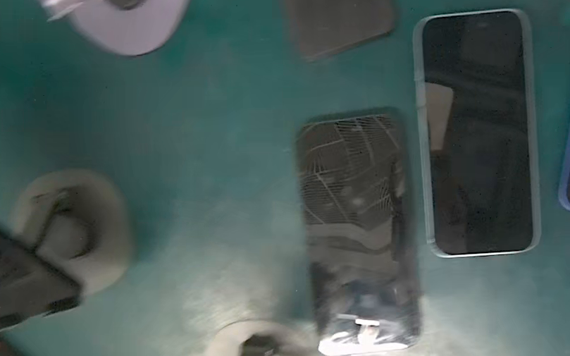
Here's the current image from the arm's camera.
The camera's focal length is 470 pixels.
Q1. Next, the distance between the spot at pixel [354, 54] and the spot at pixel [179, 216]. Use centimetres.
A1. 16.1 centimetres

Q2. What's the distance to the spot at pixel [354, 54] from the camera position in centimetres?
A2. 32.1 centimetres

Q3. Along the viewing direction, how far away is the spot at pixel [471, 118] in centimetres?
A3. 29.5 centimetres

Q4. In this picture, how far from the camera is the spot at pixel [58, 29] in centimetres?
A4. 38.4 centimetres

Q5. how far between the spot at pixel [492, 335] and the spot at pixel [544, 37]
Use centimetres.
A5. 18.7 centimetres

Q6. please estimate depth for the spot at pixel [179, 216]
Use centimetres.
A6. 35.8 centimetres

